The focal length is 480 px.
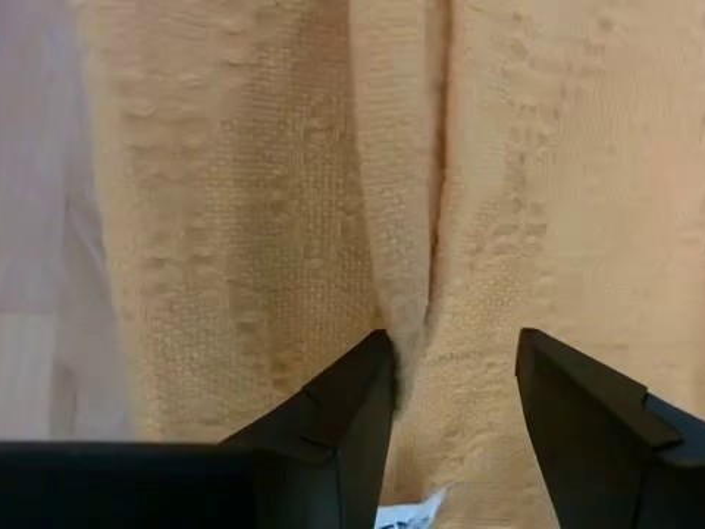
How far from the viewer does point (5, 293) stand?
11.5 centimetres

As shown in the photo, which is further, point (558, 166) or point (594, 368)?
point (558, 166)

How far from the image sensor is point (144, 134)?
0.10m

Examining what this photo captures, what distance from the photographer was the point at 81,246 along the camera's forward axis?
114mm

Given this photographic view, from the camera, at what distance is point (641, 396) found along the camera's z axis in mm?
66

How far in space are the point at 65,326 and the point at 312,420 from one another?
0.08 m

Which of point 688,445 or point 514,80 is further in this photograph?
point 514,80

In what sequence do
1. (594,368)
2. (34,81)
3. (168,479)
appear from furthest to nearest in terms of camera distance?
1. (34,81)
2. (594,368)
3. (168,479)

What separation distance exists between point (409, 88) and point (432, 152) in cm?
1.5

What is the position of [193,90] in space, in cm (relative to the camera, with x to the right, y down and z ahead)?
(-3.3, -3.6, 10.1)

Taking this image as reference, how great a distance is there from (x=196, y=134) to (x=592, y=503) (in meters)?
0.10

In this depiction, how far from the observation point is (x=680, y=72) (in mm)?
123

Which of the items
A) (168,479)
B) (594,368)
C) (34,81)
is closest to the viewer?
(168,479)

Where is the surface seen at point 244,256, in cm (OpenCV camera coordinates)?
(-2.4, -0.2, 11.1)

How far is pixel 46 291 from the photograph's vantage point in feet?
0.38

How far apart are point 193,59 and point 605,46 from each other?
99 millimetres

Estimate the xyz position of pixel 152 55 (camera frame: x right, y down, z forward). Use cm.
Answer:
(-4.0, -4.2, 9.9)

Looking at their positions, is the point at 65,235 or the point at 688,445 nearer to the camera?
the point at 688,445

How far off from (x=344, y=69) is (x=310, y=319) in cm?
5.7

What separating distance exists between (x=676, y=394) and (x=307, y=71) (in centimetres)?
15.0

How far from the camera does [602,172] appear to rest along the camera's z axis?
0.411 feet

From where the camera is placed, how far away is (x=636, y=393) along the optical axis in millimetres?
68

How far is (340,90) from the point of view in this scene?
0.11 m
